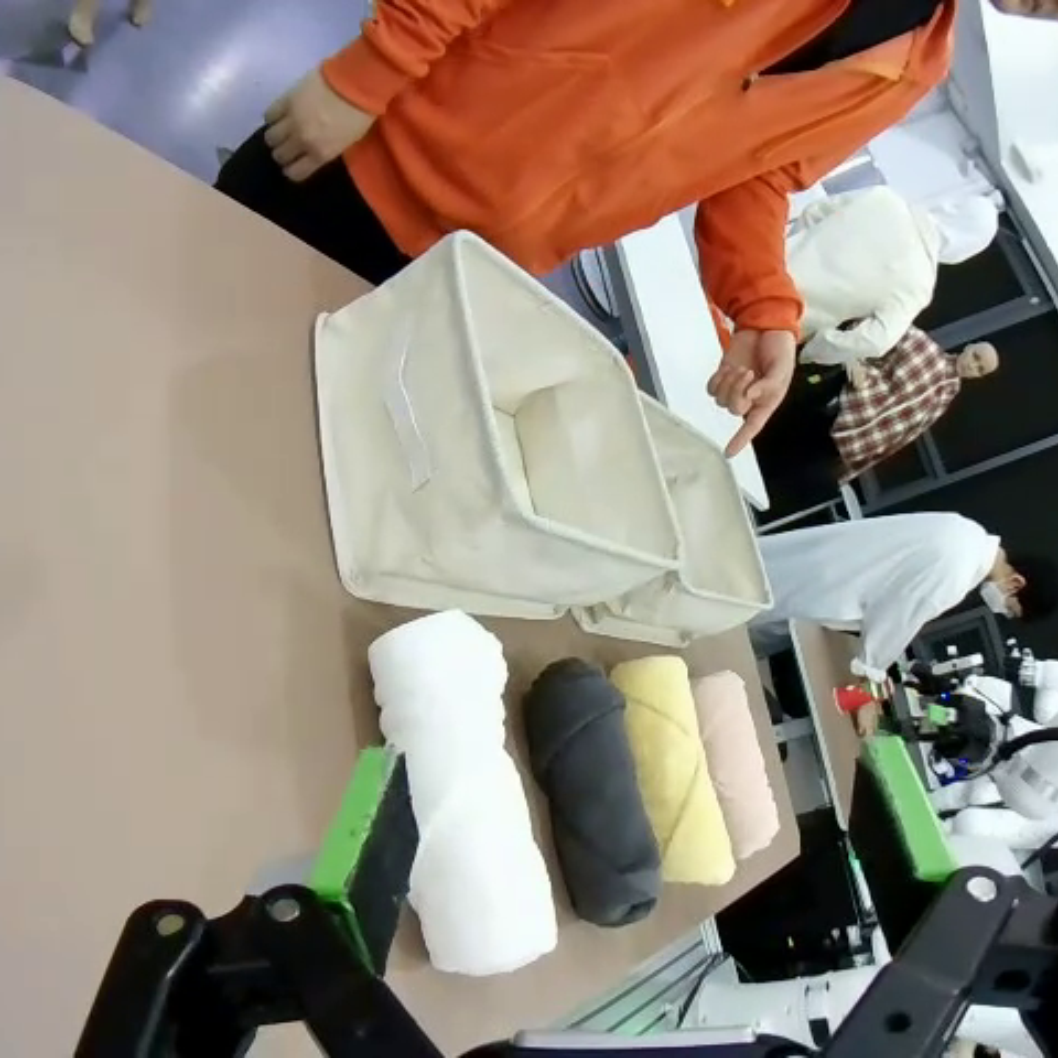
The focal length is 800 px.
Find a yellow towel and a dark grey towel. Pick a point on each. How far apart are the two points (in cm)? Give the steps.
Yellow towel: pixel (660, 715), depth ~ 73.4 cm
Dark grey towel: pixel (583, 759), depth ~ 58.6 cm
Offset across the image ~ 6.5 cm
Depth offset = 73.4 - 58.6 = 14.8 cm
Straight-line distance = sqrt(offset across the image**2 + depth offset**2) = sqrt(6.5**2 + 14.8**2) = 16.2 cm
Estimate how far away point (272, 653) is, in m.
0.422
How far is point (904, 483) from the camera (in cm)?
469.5
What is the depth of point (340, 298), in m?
0.592
